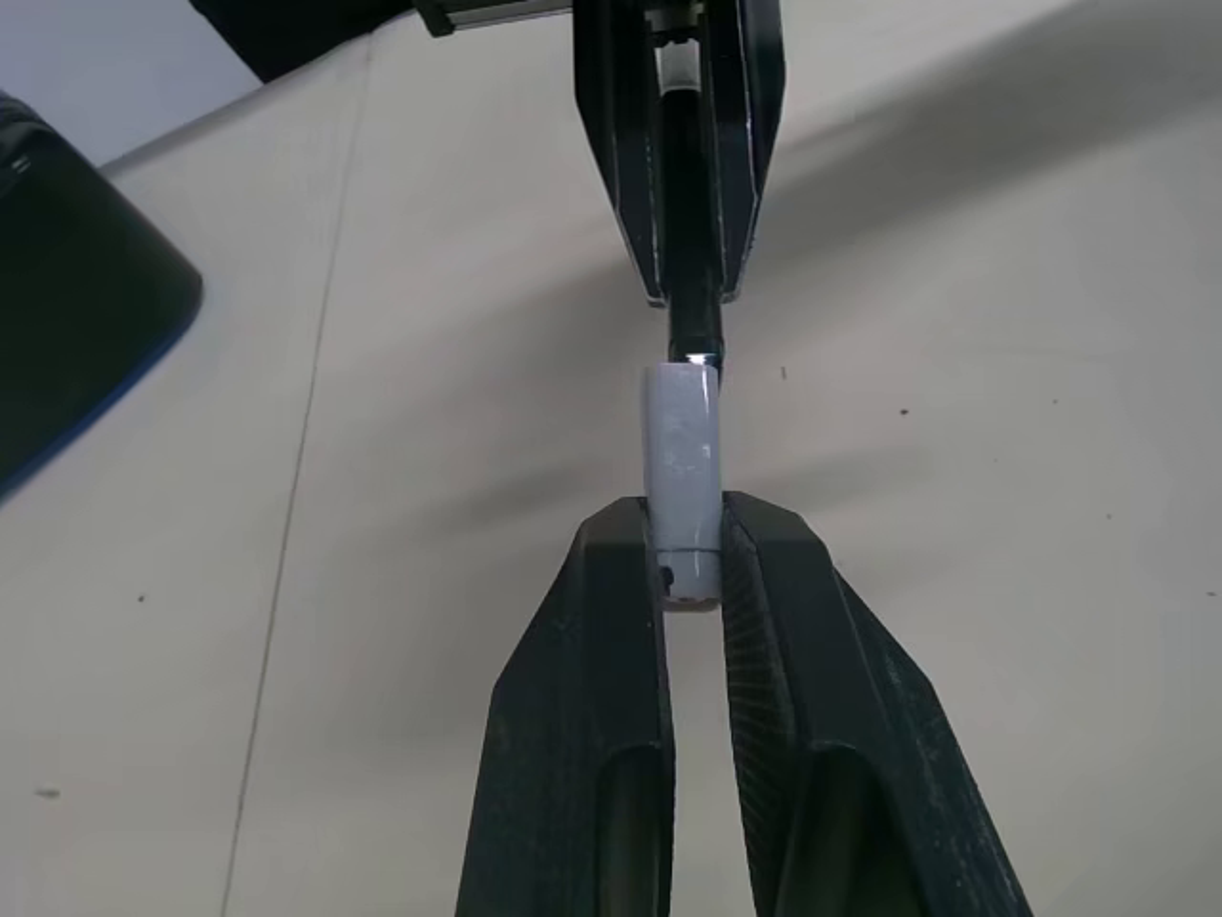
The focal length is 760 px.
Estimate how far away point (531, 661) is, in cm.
7.0
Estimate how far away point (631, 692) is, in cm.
6.4
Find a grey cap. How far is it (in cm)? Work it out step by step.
Position in the image: (684, 478)
Edges: (678, 361), (686, 609)
Size in pixels = sqrt((686 - 678)^2 + (609 - 361)^2) = 248 px
True size: about 3.2 cm
Distance = focal length * true size / size in pixels = 760 * 3.2 / 248 = 9.8 cm
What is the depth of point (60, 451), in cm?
36.5
